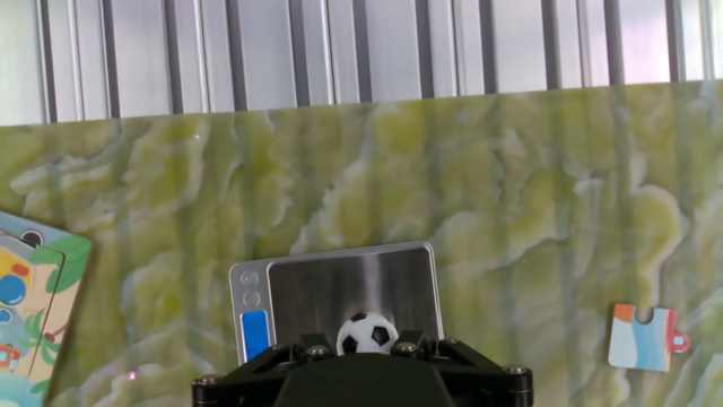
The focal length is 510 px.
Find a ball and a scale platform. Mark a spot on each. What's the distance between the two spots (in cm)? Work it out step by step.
Ball: pixel (367, 332), depth ≈ 26.6 cm
Scale platform: pixel (299, 293), depth ≈ 31.4 cm
Difference across the image ≈ 4.4 cm
Depth difference = 31.4 - 26.6 = 4.8 cm
Distance = √(difference across the image² + depth difference²) = √(4.4² + 4.8²) = 6.5 cm
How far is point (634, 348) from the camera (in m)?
0.329
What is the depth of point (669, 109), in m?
0.328
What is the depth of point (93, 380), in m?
0.326
